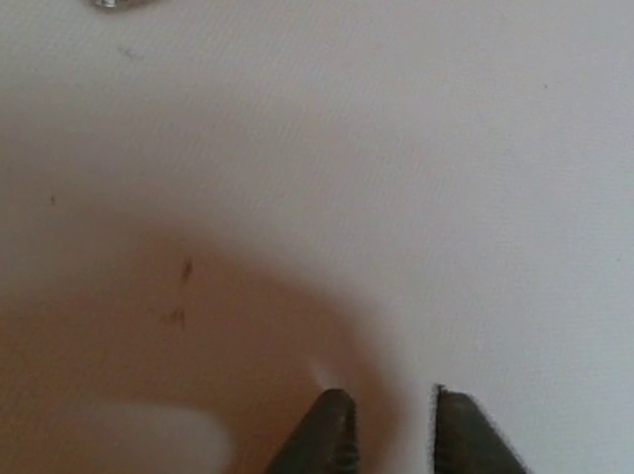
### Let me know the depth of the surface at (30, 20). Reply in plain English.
Estimated at 102 mm.

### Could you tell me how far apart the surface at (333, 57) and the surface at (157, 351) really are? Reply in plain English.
They're about 60 mm apart.

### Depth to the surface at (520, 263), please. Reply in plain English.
Depth: 120 mm.

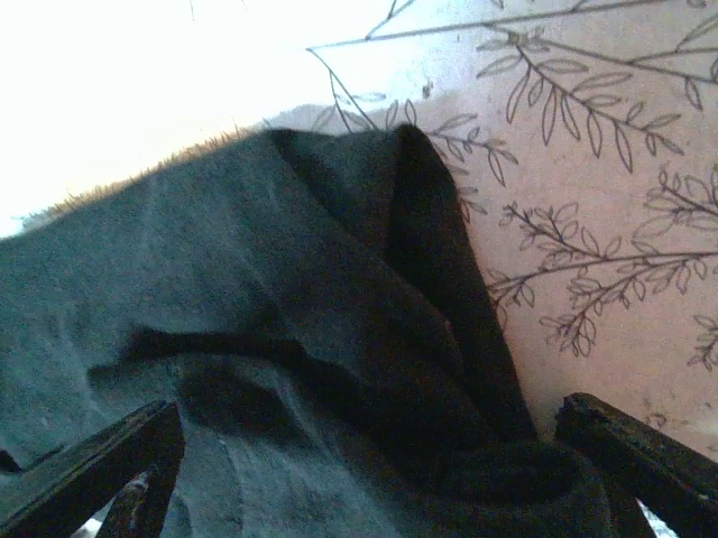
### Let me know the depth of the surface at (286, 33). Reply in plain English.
Estimated at 98 mm.

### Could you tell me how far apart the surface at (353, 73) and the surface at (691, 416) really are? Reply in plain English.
They're about 100 mm apart.

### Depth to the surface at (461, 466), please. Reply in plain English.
Depth: 89 mm.

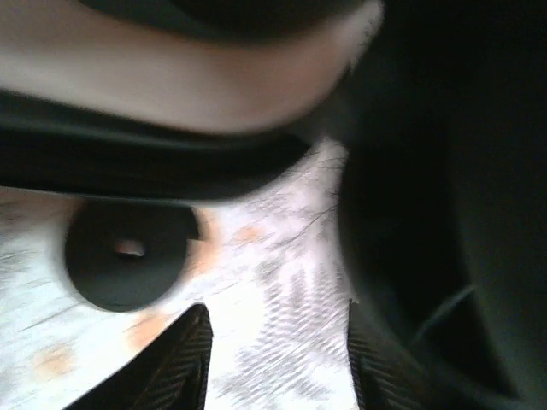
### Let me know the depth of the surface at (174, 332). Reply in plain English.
Estimated at 83 mm.

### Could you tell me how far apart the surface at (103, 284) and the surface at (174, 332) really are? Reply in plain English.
They're about 115 mm apart.

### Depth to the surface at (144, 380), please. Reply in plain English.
Depth: 65 mm.

